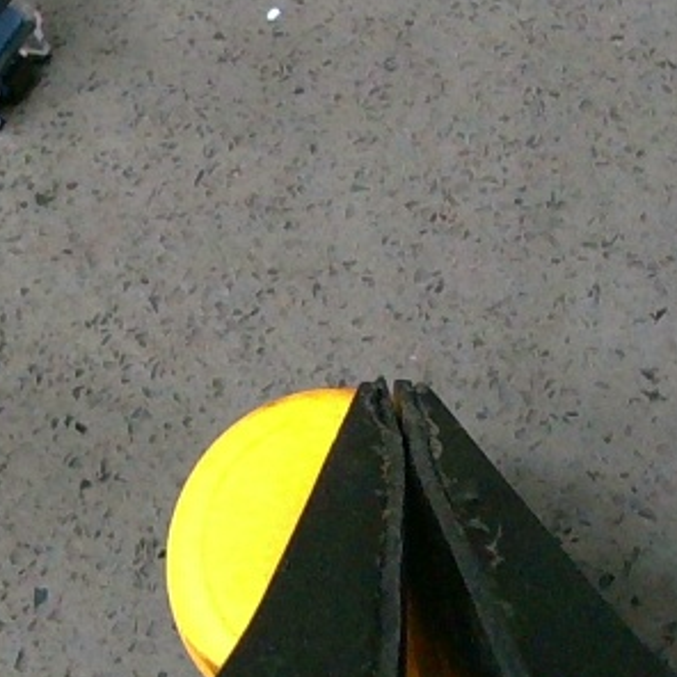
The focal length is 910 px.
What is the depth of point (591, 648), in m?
0.06
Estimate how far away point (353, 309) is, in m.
0.20
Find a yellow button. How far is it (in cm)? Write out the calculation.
Position in the image: (243, 499)
Edge pixels: (180, 633), (291, 397)
Apparent size = √((291 - 180)² + (633 - 397)²) = 261 px
Actual size ≈ 3.0 cm
Distance from the camera = focal length × actual size / apparent size = 910 × 3.0 / 261 = 10.5 cm
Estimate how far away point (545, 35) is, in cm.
23.5
